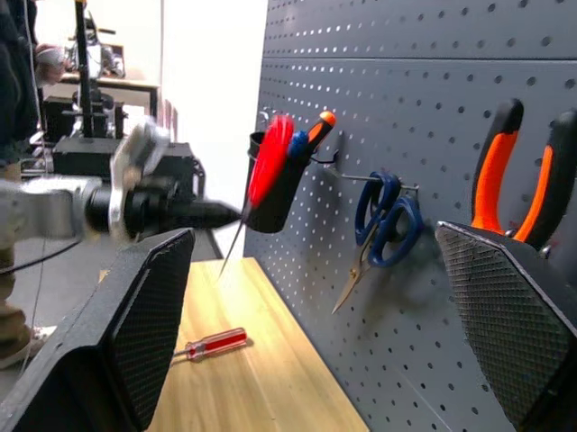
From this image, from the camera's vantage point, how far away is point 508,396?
0.241 ft

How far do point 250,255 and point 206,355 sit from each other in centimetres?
31.1

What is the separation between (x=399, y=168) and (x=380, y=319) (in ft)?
0.535

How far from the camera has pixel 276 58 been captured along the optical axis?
0.604 metres

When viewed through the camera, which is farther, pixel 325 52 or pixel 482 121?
pixel 325 52

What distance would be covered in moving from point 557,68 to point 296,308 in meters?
0.460

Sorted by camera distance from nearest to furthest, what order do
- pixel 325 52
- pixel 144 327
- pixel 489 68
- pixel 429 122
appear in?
pixel 144 327
pixel 489 68
pixel 429 122
pixel 325 52

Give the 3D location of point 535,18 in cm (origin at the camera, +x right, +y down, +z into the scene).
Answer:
(16.2, -12.7, 22.7)

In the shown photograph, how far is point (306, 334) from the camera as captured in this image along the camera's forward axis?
21.52 inches

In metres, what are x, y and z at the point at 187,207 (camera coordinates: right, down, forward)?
(-0.093, -0.007, 0.339)

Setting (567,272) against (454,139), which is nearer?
(567,272)

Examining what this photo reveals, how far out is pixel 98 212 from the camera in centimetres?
36.0

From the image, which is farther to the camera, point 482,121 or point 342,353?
point 342,353

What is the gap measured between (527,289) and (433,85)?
0.279m

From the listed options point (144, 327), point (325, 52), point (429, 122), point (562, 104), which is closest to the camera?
point (144, 327)

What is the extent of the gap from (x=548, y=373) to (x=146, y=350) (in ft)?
0.243

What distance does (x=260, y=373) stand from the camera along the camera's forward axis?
459mm

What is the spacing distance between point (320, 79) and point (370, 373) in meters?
0.374

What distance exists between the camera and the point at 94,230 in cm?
37.2

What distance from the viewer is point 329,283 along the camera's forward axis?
47.9 centimetres

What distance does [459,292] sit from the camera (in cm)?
9.4

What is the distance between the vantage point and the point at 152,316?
0.072 m

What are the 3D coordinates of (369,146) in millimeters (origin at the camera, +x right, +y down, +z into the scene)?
(92, -75, 385)
